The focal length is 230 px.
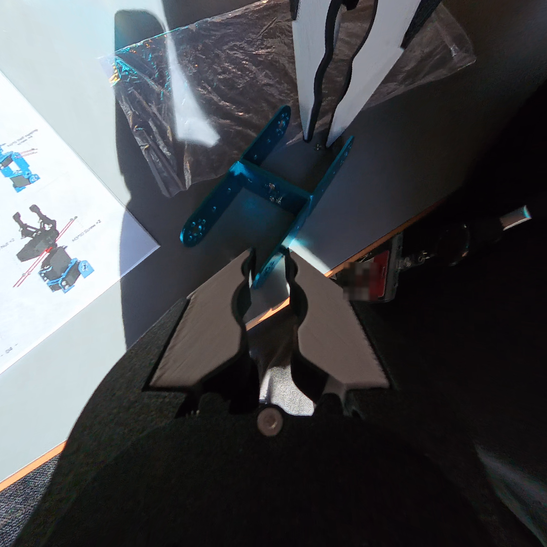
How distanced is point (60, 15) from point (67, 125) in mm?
150

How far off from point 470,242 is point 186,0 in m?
0.351

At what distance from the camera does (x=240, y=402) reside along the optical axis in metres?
0.137

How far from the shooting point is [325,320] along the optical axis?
0.275 ft

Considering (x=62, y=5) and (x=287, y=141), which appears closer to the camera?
(x=287, y=141)

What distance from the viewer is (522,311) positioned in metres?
0.115

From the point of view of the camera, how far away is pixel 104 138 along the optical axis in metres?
0.187

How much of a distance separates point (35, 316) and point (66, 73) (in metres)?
0.222

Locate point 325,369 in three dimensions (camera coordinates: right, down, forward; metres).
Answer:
(0.015, 0.028, 0.067)

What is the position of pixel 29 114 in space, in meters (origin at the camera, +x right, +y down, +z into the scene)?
(-0.207, -0.135, 0.195)

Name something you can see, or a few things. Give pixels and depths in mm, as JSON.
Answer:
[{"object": "desk", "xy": [385, 183], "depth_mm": 172}, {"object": "blue bracket", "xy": [266, 189], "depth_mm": 159}]

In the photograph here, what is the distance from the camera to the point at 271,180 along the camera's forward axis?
14.7cm

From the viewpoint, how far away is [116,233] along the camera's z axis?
162 mm

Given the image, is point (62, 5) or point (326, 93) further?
point (62, 5)

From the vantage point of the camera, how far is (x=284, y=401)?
130mm

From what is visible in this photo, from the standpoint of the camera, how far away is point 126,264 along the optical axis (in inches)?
6.14

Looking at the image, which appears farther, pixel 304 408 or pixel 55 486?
pixel 304 408

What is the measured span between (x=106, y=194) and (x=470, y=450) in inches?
9.03
